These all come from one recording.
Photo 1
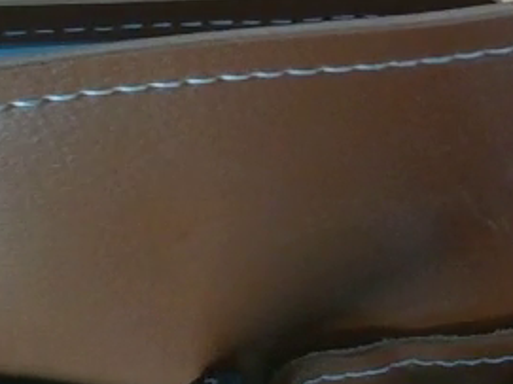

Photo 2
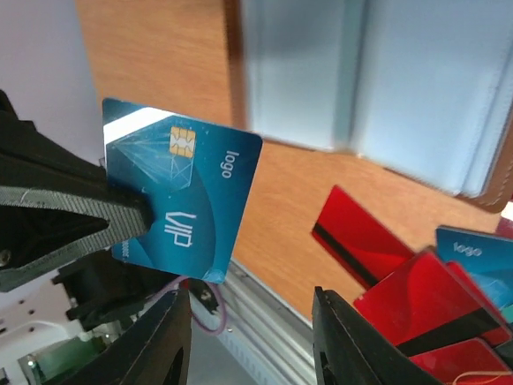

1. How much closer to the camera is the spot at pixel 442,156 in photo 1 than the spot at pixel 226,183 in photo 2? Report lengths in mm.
51 mm
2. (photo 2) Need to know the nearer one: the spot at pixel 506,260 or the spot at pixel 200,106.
the spot at pixel 506,260
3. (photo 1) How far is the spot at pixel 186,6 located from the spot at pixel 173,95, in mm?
11 mm
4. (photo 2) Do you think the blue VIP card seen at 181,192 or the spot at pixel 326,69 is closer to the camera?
the blue VIP card seen at 181,192
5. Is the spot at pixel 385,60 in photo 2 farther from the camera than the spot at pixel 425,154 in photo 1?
yes
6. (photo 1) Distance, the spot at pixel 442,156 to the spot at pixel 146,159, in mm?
29 mm
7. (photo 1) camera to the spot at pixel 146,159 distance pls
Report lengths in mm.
75 mm
